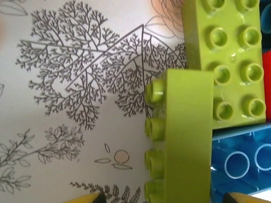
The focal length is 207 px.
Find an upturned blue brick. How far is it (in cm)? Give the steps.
Pixel: (270, 156)
Edges: (259, 125), (270, 188)
Size in the image = √((270 − 259)² + (188 − 125)²) = 64 px
Real size ≈ 3.1 cm
Depth = focal length × real size ÷ size in the image = 207 × 3.1 ÷ 64 = 10.0 cm
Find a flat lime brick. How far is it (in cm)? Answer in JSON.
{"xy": [227, 58], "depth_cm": 9.3}
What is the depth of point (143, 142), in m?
0.11
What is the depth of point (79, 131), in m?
0.10
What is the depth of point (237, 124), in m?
0.10
